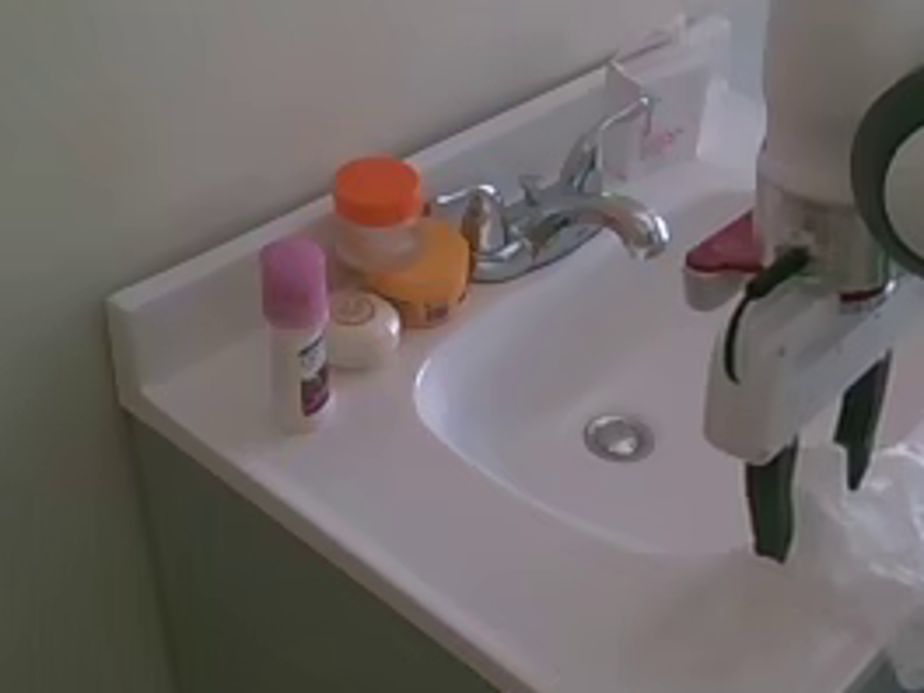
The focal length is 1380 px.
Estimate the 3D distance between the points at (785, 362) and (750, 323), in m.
0.029
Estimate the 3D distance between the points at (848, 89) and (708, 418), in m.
0.175
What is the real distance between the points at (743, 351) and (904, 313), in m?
0.162
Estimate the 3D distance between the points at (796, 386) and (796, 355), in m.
0.017
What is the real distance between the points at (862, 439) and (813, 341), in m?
0.140
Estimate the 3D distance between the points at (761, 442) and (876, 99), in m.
0.175
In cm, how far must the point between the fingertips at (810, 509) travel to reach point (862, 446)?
5.0
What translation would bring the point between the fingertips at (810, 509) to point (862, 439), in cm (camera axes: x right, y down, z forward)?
3.2, -4.2, 0.5
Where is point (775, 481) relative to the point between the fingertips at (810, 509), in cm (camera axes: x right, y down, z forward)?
-2.6, -1.9, -7.3
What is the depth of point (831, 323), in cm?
72.0
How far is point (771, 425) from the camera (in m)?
0.693
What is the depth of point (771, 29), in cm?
65.3
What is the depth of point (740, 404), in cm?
68.5
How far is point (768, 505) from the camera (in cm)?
77.2
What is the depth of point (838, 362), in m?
0.738
